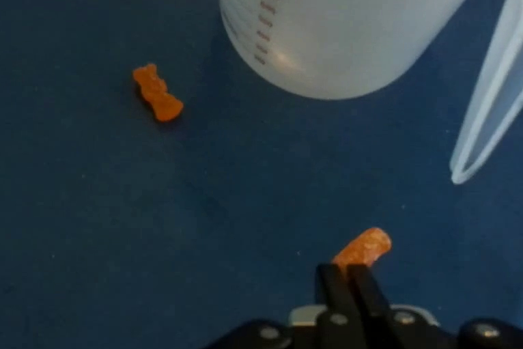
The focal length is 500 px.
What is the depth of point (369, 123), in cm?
24.8
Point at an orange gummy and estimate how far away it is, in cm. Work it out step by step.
Position in the image: (167, 106)
Opposite edges: (142, 67), (173, 118)
Size in the image = √((173 - 142)² + (118 - 67)²) = 60 px
Physical size ≈ 2.9 cm
Depth = focal length × physical size / size in the image = 500 × 2.9 / 60 = 24.2 cm
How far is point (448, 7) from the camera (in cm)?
18.1
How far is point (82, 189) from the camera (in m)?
0.226
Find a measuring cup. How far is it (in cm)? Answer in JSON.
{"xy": [331, 41], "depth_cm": 18.8}
